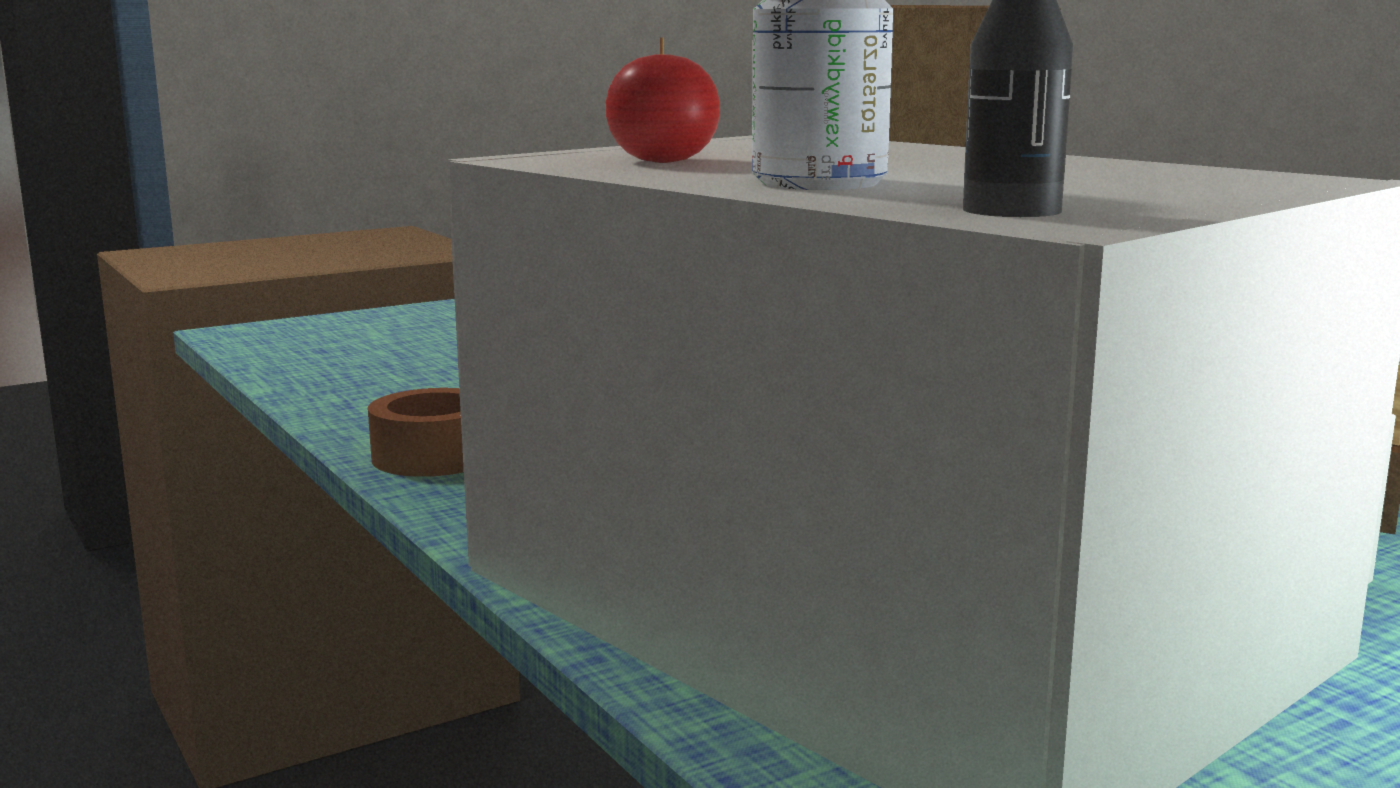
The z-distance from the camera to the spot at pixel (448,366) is 5 ft.
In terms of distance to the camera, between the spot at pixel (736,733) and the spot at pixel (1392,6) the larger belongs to the spot at pixel (1392,6).
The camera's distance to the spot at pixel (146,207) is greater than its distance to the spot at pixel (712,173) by 8 ft.
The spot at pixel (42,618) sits 10 ft from the camera.
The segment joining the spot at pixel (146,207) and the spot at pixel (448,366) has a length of 7 ft.
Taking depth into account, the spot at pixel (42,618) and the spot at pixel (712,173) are 9 ft apart.
